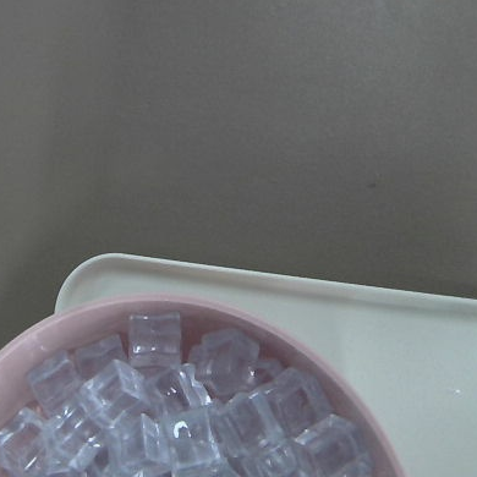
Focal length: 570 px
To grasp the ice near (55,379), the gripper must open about 2.3cm.
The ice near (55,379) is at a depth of 27.4cm.
